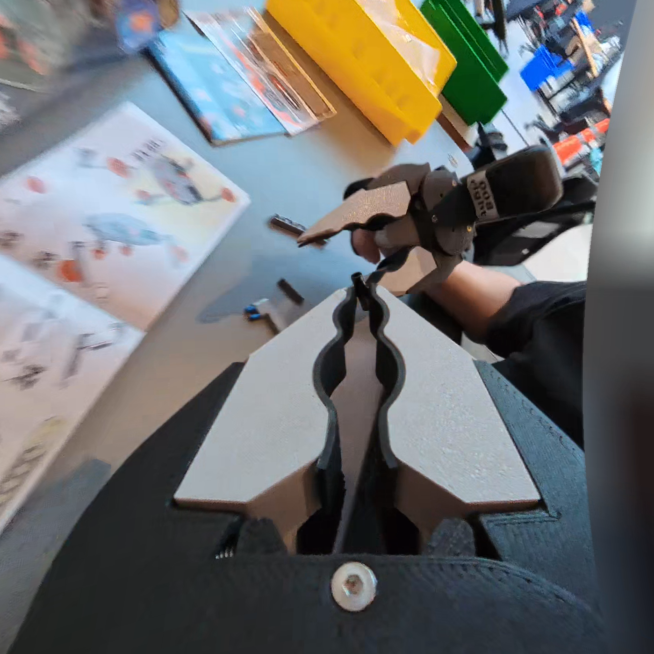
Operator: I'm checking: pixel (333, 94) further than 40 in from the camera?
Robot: Nope
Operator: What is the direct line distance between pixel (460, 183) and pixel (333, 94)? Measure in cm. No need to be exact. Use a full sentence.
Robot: A straight line from pixel (460, 183) to pixel (333, 94) would be 35 cm long.
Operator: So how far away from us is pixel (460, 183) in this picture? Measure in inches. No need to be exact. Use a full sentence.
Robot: From the viewpoint of this photo, pixel (460, 183) is 12 in away.
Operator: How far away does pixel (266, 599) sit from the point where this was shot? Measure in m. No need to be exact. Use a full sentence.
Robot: From the lens, pixel (266, 599) is about 0.05 m away.
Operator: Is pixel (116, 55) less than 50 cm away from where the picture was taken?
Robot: Yep
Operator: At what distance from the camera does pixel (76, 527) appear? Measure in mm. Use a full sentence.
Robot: Pixel (76, 527) is at a depth of 66 mm.
